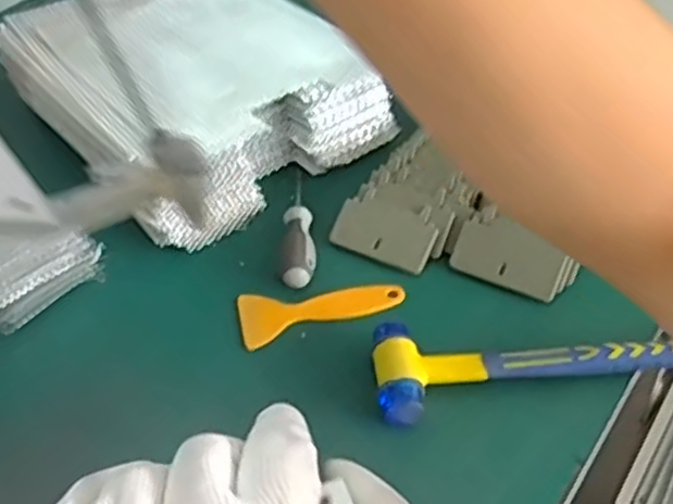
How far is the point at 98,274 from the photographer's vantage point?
63.6 centimetres

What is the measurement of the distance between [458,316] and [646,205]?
398 mm

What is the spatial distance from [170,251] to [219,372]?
13.3 centimetres

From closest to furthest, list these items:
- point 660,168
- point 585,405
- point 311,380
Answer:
point 660,168 < point 585,405 < point 311,380

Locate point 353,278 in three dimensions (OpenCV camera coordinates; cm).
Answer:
(1.4, 2.2, 63.6)

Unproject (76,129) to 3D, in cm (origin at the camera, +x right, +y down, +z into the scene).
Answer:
(-23.9, -11.3, 71.0)

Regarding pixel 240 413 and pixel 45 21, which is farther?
pixel 45 21

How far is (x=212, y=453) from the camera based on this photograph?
208mm

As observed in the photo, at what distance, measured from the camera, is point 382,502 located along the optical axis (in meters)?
0.229

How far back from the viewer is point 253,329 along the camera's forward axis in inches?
23.56

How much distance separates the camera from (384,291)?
0.619 meters

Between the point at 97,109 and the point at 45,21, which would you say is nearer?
the point at 97,109

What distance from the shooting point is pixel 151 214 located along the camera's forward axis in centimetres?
65.1

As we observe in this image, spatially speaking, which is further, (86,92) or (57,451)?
(86,92)

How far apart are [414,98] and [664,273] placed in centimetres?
9.4

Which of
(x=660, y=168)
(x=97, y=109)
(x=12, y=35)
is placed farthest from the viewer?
(x=12, y=35)

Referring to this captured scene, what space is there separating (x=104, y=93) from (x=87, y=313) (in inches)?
9.28

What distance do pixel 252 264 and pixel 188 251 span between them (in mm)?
59

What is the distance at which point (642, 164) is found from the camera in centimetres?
21.3

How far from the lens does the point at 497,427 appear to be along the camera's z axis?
541 mm

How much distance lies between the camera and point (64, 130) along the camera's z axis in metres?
0.738

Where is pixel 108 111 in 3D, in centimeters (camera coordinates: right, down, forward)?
(-20.7, -12.8, 70.0)

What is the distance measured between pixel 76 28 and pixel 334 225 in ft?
1.236
